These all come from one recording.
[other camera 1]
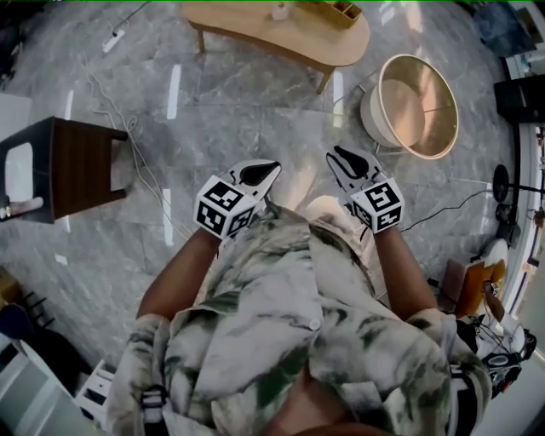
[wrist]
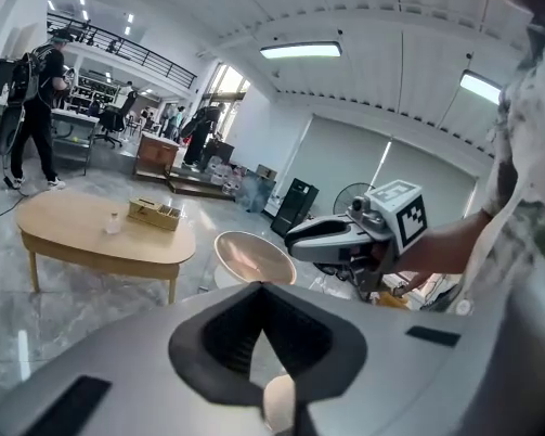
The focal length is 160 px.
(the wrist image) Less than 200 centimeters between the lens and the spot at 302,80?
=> No.
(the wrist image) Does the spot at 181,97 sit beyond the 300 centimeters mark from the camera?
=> Yes.
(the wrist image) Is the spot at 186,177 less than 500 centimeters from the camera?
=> Yes.
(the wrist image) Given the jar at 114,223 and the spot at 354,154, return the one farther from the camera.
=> The farther one is the spot at 354,154.
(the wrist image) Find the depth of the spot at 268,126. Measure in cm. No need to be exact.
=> I'd say 379 centimeters.
